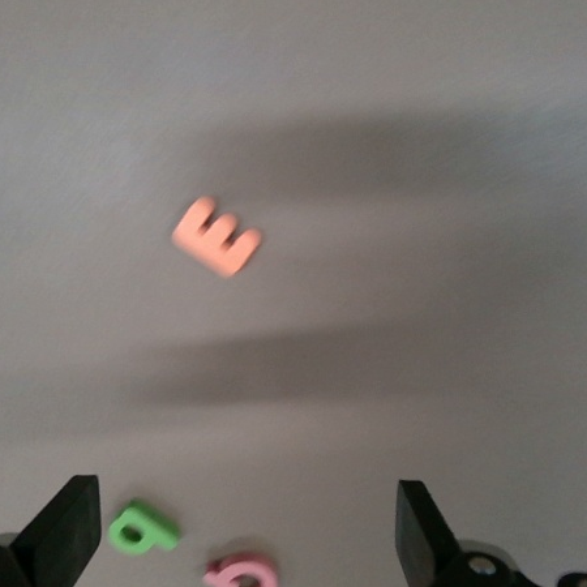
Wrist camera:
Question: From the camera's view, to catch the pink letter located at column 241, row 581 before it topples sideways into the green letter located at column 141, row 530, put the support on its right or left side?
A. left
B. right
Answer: A.

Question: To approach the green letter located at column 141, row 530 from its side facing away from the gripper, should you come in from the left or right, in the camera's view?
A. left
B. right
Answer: A.

